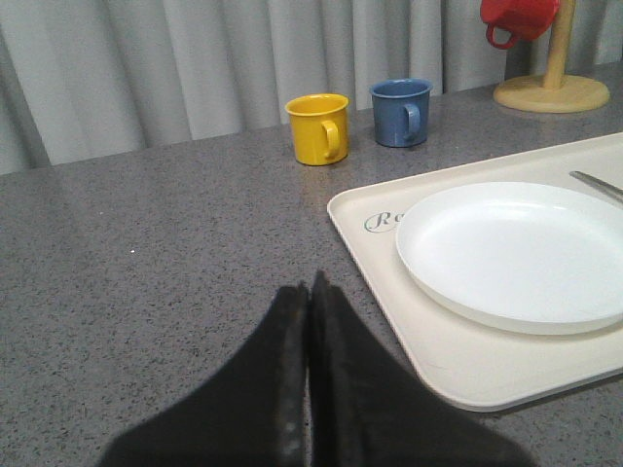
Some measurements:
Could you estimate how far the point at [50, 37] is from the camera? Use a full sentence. Relative to the camera, the point at [50, 37] sits at a depth of 24.4 inches.
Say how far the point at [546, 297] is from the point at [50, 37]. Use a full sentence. The direct distance between the point at [546, 297] and the point at [50, 37] works out to 25.3 inches.
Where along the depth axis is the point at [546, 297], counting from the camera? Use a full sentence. The point at [546, 297] appears at a camera distance of 13.4 inches.
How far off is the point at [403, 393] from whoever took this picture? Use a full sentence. Along the camera's viewing axis, the point at [403, 393] is 2.9 inches out.
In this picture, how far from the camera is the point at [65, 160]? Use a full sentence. Along the camera's viewing axis, the point at [65, 160] is 27.3 inches out.
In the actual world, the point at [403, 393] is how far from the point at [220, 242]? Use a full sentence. The direct distance between the point at [403, 393] and the point at [220, 242] works out to 15.7 inches.
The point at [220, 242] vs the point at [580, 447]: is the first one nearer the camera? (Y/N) N.
